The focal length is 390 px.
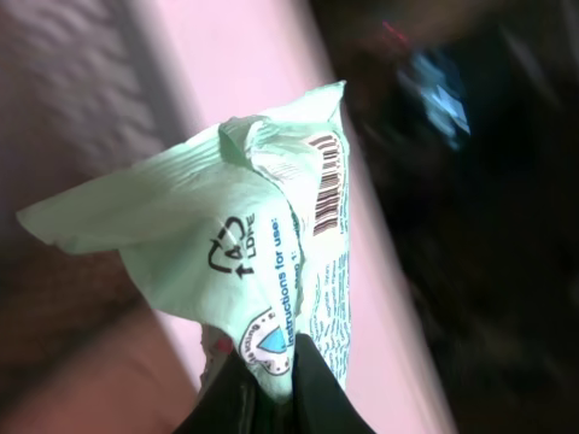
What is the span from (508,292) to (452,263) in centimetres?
11.0

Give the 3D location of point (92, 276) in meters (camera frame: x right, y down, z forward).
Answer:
(-0.277, 0.084, 0.534)

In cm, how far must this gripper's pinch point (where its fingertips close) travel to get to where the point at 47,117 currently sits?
43.7

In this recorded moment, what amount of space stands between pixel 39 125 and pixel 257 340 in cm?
44.9

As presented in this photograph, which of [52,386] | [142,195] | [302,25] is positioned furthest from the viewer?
[302,25]

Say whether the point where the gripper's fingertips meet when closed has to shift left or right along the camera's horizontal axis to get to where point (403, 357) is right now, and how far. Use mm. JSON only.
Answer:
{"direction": "right", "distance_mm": 175}

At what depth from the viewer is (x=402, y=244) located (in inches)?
24.70

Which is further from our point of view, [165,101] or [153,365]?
[153,365]

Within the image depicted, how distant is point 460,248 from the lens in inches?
25.01

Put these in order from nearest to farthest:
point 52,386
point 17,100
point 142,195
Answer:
point 142,195 < point 17,100 < point 52,386

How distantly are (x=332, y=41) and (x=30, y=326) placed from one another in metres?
0.53

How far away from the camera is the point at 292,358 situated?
8.0 cm

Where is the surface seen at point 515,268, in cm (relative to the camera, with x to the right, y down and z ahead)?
(36.4, 8.3, 64.7)

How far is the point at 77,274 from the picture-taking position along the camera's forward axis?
1.690 ft

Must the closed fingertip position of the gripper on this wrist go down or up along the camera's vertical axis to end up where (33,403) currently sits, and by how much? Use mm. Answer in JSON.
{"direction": "down", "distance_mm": 173}

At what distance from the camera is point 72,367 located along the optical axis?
1.547 feet

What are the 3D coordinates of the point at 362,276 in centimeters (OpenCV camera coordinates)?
(10.1, 8.4, 55.6)

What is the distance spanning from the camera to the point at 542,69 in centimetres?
58.3

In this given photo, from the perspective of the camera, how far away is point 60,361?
1.505ft

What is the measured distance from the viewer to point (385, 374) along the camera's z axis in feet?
1.94

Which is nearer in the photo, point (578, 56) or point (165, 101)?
point (165, 101)

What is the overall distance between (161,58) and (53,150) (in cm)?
16.0

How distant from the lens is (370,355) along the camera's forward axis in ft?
1.92

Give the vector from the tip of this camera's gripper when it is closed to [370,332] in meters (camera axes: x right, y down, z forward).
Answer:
(0.124, 0.134, 0.481)

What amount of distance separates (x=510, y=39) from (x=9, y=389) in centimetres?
77.5

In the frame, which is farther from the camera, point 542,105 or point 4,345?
point 542,105

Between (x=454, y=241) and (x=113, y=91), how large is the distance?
1.747ft
